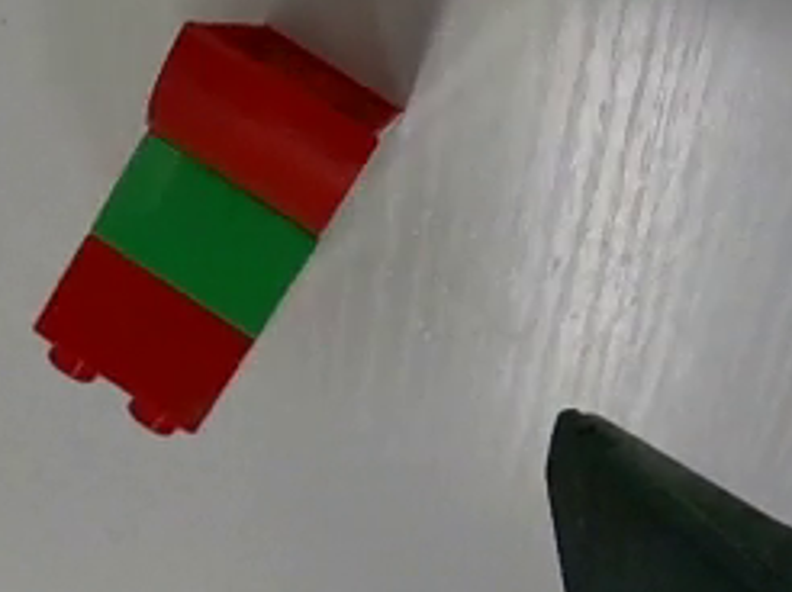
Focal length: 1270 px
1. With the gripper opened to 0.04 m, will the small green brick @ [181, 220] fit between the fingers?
Yes.
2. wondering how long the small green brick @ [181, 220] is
0.031 m.
